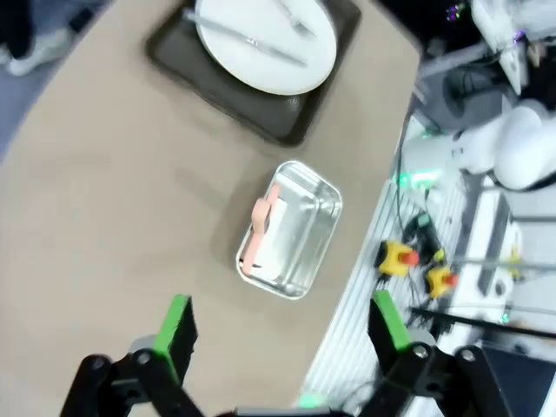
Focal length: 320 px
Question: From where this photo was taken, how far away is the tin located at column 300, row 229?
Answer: 51.5 cm

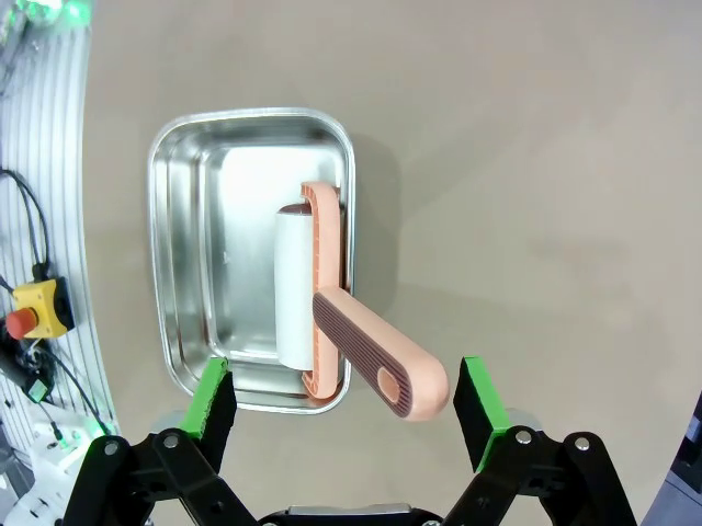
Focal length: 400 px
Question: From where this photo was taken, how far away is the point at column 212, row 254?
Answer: 28.3 cm

